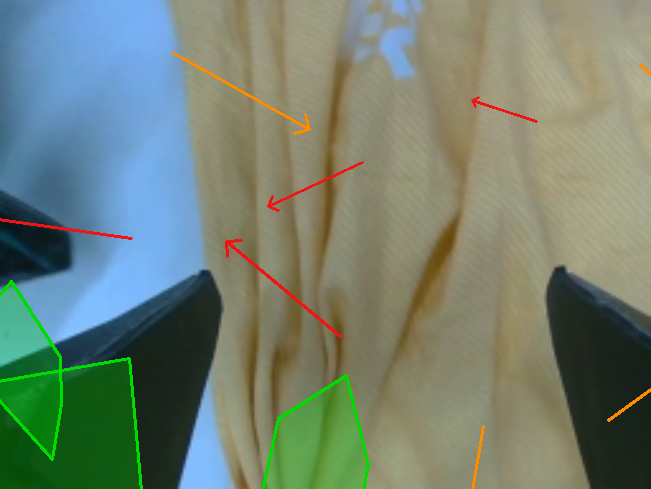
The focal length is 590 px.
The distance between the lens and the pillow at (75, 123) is 21.8 centimeters.
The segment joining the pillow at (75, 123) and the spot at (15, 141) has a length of 2.3 centimeters.
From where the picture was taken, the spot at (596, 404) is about 11.3 centimeters away.
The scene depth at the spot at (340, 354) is 19.6 centimeters.
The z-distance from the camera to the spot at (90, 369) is 9.1 centimeters.
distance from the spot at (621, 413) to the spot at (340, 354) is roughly 10.7 centimeters
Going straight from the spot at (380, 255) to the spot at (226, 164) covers 6.6 centimeters.
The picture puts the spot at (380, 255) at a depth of 19.9 centimeters.
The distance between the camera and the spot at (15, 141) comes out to 22.2 centimeters.
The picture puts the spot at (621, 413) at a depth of 10.0 centimeters.
